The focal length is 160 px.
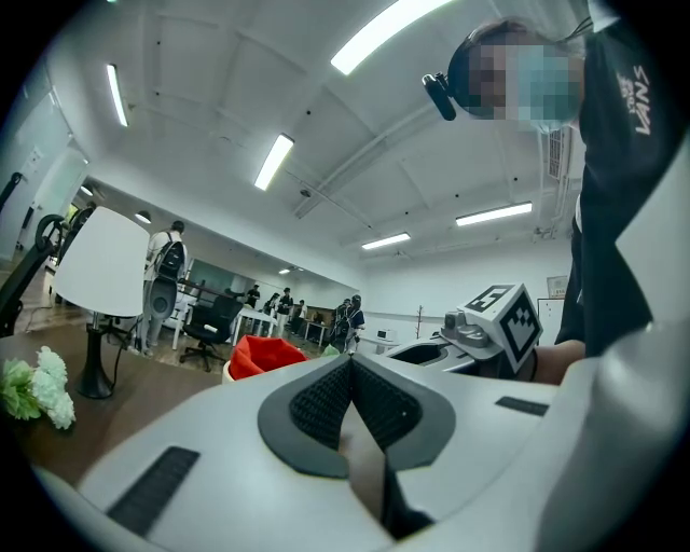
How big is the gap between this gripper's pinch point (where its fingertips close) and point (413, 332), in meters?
4.20

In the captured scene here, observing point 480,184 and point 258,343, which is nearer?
point 258,343

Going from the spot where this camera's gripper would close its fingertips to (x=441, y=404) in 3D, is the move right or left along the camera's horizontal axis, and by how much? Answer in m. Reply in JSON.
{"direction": "right", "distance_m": 0.028}

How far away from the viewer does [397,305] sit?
4275mm

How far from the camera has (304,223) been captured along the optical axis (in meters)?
4.17

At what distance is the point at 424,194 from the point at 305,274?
442.8 cm

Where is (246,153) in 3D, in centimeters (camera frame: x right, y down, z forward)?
(-193.1, -234.1, 244.7)

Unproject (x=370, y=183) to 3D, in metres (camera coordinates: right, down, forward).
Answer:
(0.465, -1.703, 2.831)

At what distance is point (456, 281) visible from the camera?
335.3 centimetres

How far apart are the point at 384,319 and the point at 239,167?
5188mm

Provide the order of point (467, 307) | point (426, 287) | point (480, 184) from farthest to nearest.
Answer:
1. point (426, 287)
2. point (480, 184)
3. point (467, 307)

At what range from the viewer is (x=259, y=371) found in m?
0.16

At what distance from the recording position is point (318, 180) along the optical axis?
299.7cm

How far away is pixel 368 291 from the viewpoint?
16.917 feet

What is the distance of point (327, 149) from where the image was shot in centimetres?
235.1

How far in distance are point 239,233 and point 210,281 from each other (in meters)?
2.15

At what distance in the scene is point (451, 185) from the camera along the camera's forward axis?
92.72 inches

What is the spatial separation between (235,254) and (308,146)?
12.708ft

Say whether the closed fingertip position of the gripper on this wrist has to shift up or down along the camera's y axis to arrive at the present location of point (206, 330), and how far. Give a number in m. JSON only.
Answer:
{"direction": "down", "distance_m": 0.747}

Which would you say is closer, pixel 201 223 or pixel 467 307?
pixel 467 307

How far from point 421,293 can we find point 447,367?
4220mm

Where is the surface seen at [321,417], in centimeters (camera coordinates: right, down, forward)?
(-1.2, 7.4, 6.7)

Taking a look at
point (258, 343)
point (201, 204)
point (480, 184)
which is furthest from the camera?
point (201, 204)

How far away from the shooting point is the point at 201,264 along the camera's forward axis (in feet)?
12.63

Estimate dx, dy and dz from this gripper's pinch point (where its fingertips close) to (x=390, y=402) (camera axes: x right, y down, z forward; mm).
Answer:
(13, 8, -46)

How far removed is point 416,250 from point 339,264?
221.0 cm
